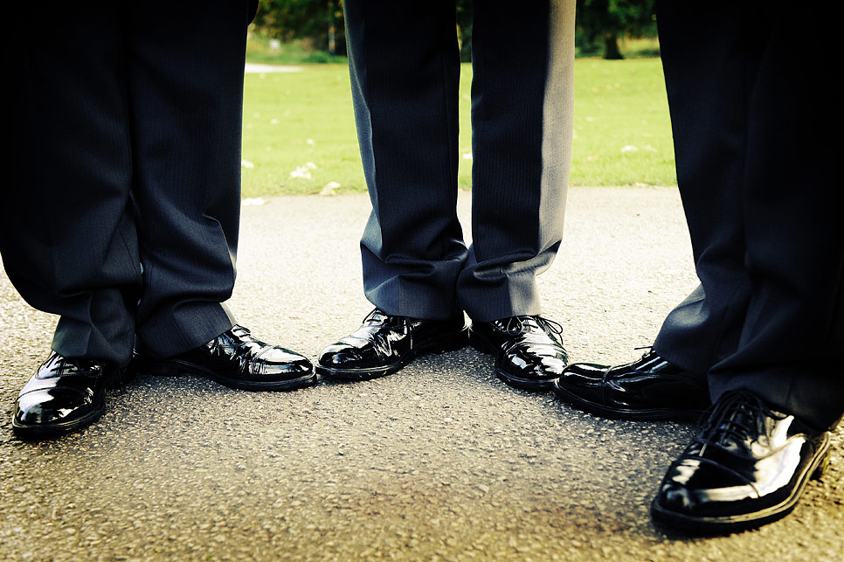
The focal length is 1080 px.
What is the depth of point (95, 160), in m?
1.445
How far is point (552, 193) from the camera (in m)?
1.599
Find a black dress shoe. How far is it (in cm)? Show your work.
Location: (237, 364)
Edge pixels: (137, 357), (312, 369)
Size in pixels = √((312 − 137)² + (369 − 357)²) = 175 px
Physical size ≈ 25.3 cm
Distance from the camera = focal length × physical size ÷ size in pixels = 1080 × 25.3 ÷ 175 = 156.1 cm
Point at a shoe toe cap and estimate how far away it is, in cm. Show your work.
Location: (51, 406)
Edge pixels: (14, 412), (91, 400)
Size in pixels = √((91 − 14)² + (412 − 400)²) = 78 px
Physical size ≈ 10.2 cm
Distance from the camera = focal length × physical size ÷ size in pixels = 1080 × 10.2 ÷ 78 = 141.2 cm
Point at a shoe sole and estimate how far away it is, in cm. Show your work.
Location: (743, 517)
Edge pixels: (660, 526), (827, 465)
Size in pixels = √((827 − 660)² + (526 − 465)²) = 178 px
Physical size ≈ 19.3 cm
Distance from the camera = focal length × physical size ÷ size in pixels = 1080 × 19.3 ÷ 178 = 117.1 cm
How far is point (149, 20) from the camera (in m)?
1.440
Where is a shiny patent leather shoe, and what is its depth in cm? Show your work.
Location: (740, 469)
Edge pixels: (653, 518), (824, 431)
Size in pixels = √((824 − 653)² + (518 − 431)²) = 192 px
Physical size ≈ 21.4 cm
Distance from the camera = focal length × physical size ÷ size in pixels = 1080 × 21.4 ÷ 192 = 120.4 cm
